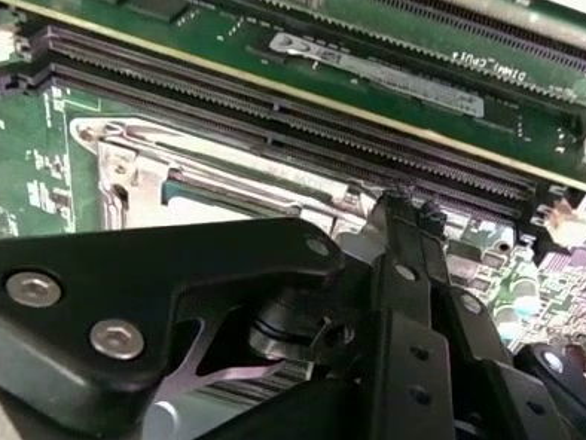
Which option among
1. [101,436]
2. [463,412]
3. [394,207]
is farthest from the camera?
[394,207]

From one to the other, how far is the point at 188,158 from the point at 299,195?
3.3cm

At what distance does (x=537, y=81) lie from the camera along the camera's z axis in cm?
13.8

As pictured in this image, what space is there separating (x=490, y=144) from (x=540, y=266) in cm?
4.5

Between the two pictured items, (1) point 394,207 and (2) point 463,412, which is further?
(1) point 394,207

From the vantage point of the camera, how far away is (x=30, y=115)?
0.182 meters

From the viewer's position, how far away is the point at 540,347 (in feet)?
0.377

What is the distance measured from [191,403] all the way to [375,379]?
18.6 cm

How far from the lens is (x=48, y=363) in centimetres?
6.8

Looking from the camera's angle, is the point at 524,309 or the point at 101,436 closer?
the point at 101,436

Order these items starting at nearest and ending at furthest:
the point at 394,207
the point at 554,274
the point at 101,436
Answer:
the point at 101,436 < the point at 394,207 < the point at 554,274

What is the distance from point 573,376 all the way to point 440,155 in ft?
0.216

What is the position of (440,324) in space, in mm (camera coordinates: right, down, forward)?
(29, 21, 114)

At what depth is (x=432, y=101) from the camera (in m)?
0.125

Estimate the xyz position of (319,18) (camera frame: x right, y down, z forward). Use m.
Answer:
(0.006, -0.047, 0.142)

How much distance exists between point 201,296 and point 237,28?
0.221 feet

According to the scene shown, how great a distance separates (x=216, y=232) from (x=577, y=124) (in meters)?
0.088

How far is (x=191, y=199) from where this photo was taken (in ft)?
0.583

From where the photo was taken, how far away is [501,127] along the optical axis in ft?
0.405

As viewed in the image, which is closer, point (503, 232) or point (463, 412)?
point (463, 412)

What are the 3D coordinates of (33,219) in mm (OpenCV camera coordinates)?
(-87, 0, 209)

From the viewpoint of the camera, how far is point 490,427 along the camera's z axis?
85mm

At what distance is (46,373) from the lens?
0.069 metres
